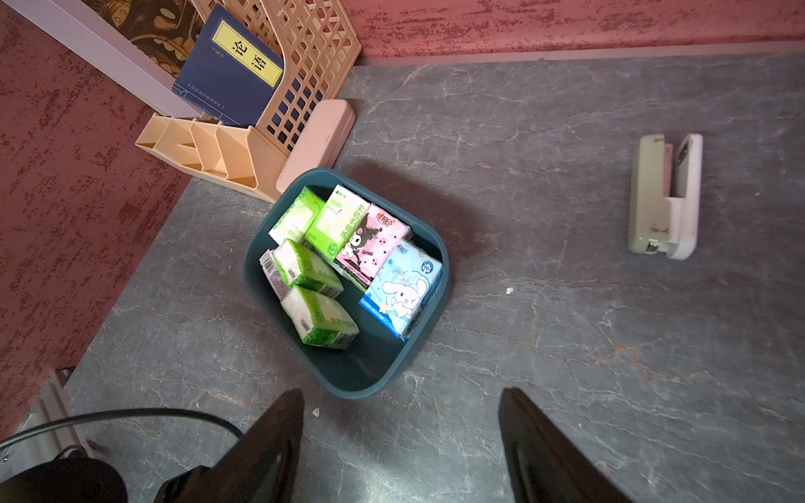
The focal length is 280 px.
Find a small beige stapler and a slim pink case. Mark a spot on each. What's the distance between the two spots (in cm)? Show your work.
Small beige stapler: at (661, 195), depth ≈ 23.1 cm
Slim pink case: at (317, 138), depth ≈ 43.0 cm
Offset in the image plane ≈ 35.7 cm
Depth offset = 43.0 − 23.1 = 19.9 cm
Straight-line distance = √(offset in the image plane² + depth offset²) = √(35.7² + 19.9²) = 40.9 cm
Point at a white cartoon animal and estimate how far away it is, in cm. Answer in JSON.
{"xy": [403, 292], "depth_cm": 25.5}
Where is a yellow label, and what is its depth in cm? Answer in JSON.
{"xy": [247, 54], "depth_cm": 42.5}
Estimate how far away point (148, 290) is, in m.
0.515
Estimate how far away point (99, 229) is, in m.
0.546
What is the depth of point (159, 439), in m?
0.384
